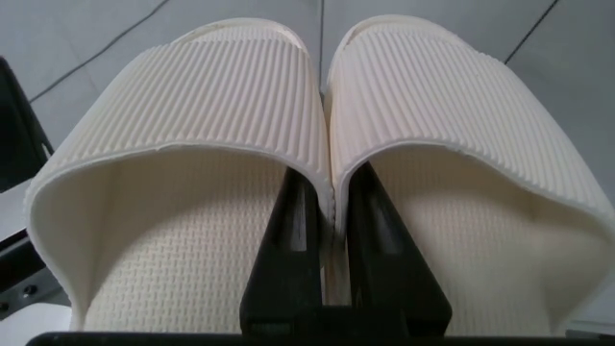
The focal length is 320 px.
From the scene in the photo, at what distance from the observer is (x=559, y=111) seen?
1.213 feet

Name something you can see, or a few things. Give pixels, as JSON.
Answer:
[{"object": "ribbed cream foam slippers", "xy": [193, 125]}]
